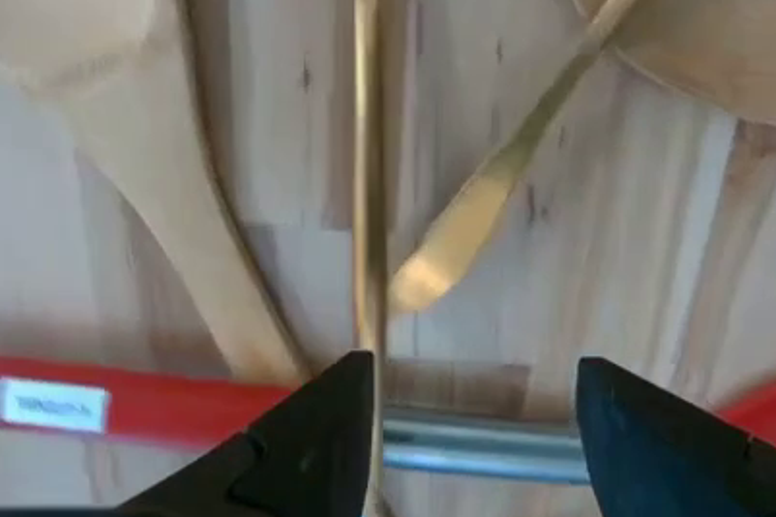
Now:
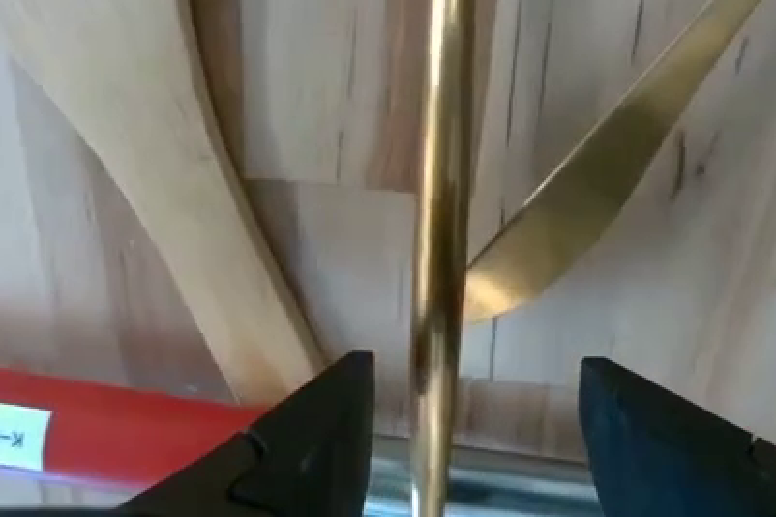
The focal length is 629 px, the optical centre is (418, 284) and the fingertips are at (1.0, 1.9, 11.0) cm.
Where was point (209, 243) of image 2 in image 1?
[215, 270]
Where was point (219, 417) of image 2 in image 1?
[226, 390]
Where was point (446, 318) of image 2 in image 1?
[376, 314]
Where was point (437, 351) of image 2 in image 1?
[372, 336]
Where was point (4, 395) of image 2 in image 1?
[72, 381]
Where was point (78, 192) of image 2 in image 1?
[121, 238]
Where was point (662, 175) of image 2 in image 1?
[520, 214]
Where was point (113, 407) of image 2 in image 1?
[151, 386]
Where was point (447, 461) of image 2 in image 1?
[384, 411]
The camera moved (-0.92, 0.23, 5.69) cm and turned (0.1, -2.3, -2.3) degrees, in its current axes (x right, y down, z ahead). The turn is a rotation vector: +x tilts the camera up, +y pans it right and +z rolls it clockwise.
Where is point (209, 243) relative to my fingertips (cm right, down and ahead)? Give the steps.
Match in image 1: (215, 270)
Lens distortion: small
With the camera's turn undone = (215, 270) rotated by (-0.1, 2.3, 2.3) degrees = (243, 264)
Shift in x = 243 - 209 = 34 px
Pixels from centre = 243 - 418 = -175 px
Depth = (focal length * move right - pixels from centre * move ahead) / shift = (629 * (-0.92) - (-175) * 5.69) / 34 = (-578.68 - (-995.75)) / 34 = 417.07 / 34 = 12.3 cm
Right of the camera = (x - centre x) * depth / focal length = (209 - 418) * 12.3 / 629 = -4.1 cm
Down from the camera = (y - centre y) * depth / focal length = (243 - 284) * 12.3 / 629 = -0.8 cm
From the fingertips = (right, down, depth) - fingertips = (-4.1, -0.8, 12.3) - (1.0, 1.9, 11.0) = (-5.1, -2.7, 1.3) cm
Would the fingertips close on that exact spot? no
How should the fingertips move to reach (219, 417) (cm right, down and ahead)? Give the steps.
Match in image 1: (226, 390)
Lens distortion: small
With the camera's turn undone = (226, 390) rotated by (-0.1, 2.3, 2.3) degrees = (249, 383)
Shift in y = 383 - 417 = -34 px
Pixels from centre = 383 - 284 = 99 px
Depth = (focal length * move down - pixels from centre * move ahead) / shift = (629 * 0.23 - 99 * 5.69) / (-34) = (144.67 - 563.31) / (-34) = -418.64 / (-34) = 12.3 cm
Right of the camera = (x - centre x) * depth / focal length = (219 - 418) * 12.3 / 629 = -3.9 cm
Down from the camera = (y - centre y) * depth / focal length = (417 - 284) * 12.3 / 629 = 2.6 cm
From the fingertips = (right, down, depth) - fingertips = (-3.9, 2.6, 12.3) - (1.0, 1.9, 11.0) = (-4.9, 0.7, 1.3) cm
Would the fingertips close on that exact spot? maybe
